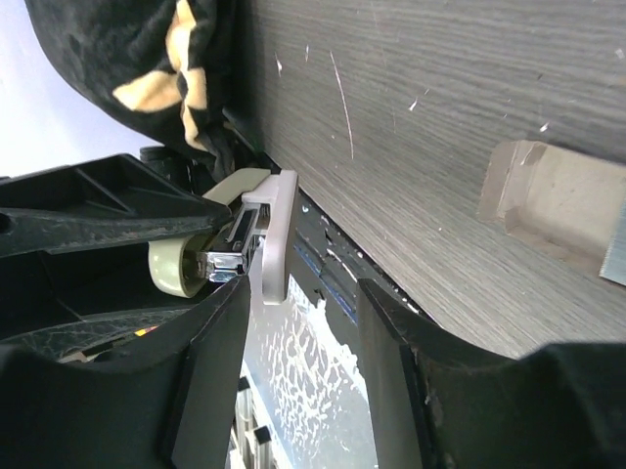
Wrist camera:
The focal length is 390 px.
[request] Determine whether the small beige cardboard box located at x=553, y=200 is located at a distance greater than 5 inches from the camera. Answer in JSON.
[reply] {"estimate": true}
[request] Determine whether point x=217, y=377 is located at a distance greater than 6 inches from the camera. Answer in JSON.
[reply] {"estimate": false}
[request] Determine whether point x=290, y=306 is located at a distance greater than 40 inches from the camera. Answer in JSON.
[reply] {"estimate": false}
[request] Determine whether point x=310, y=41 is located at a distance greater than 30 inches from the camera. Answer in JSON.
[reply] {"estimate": false}
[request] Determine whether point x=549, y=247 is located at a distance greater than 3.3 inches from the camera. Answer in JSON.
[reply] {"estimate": true}
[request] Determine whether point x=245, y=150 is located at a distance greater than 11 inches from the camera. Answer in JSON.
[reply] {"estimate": true}
